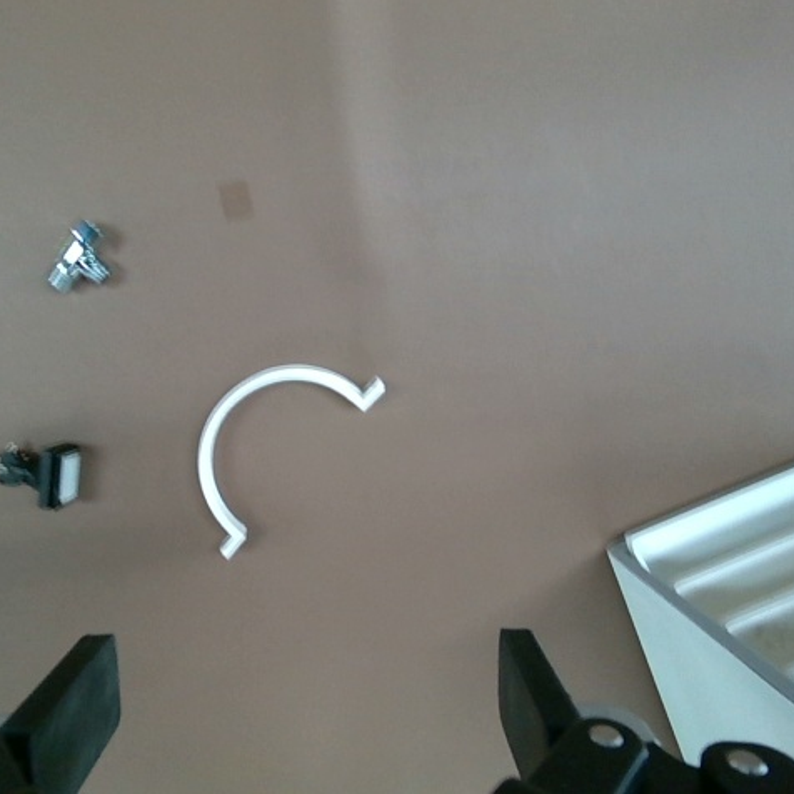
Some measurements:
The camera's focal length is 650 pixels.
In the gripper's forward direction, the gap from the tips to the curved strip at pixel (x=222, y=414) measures 0.38 m.
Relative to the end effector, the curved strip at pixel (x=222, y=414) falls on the left.
